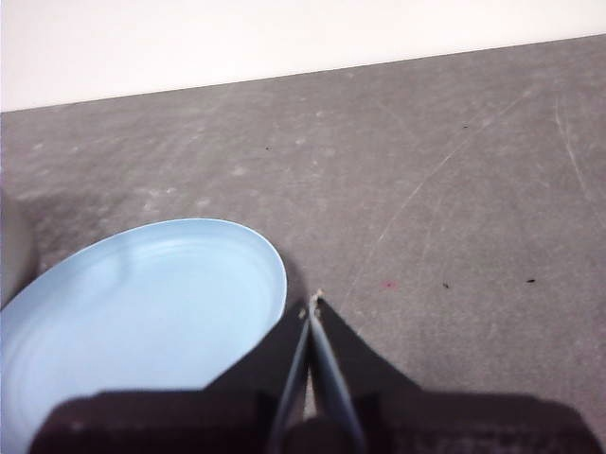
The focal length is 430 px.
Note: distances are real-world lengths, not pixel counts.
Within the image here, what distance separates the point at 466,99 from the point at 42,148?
59.7cm

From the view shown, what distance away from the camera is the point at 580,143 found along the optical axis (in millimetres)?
406

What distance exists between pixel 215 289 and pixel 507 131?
33.7 centimetres

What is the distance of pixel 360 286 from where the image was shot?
300 mm

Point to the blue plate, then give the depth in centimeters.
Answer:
(143, 312), 30.9 centimeters

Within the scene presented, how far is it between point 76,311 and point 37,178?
1.003 feet

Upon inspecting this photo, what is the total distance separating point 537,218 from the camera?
32.7cm

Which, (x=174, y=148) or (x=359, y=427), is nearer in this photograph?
(x=359, y=427)

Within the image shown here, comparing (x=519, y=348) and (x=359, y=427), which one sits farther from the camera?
(x=519, y=348)

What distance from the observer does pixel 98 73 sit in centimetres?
77.8

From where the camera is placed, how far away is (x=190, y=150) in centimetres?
53.7

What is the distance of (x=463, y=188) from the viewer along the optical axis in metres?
0.374

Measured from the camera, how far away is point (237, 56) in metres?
0.739

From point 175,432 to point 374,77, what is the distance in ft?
2.195

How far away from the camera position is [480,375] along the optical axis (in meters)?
0.231

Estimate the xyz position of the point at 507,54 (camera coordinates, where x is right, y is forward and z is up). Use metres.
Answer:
(0.297, 0.648, 0.260)

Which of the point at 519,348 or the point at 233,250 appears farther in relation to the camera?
the point at 233,250

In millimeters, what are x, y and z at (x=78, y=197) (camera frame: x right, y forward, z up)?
(-259, 479, 32)
